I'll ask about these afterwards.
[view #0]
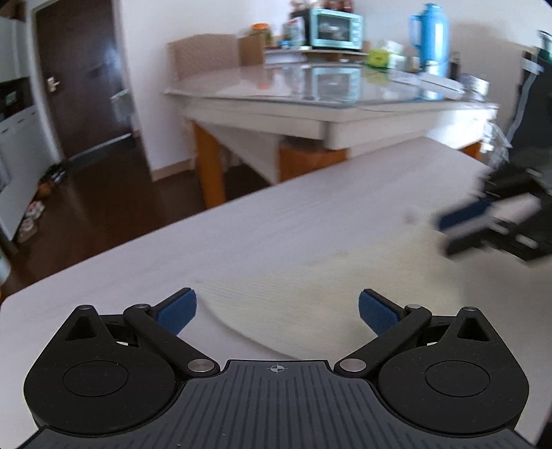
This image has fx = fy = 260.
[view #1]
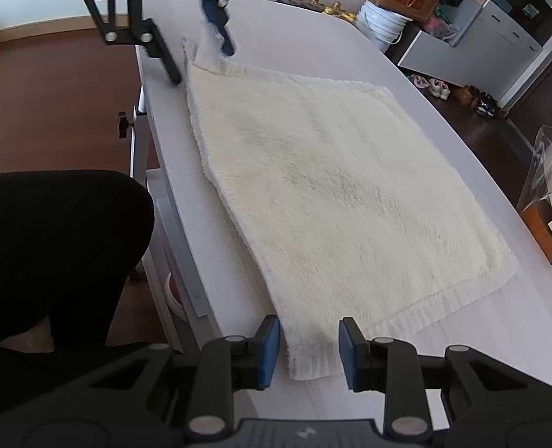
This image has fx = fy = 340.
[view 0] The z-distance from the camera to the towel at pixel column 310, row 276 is 8.3in.
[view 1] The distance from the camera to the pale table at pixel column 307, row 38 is 16.7in.
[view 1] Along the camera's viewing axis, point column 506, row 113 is 107.6in out.
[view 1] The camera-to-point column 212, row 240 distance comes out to 7.5in.
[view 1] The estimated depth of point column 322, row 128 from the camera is 11.5in.
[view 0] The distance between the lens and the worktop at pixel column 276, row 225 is 10.5in.
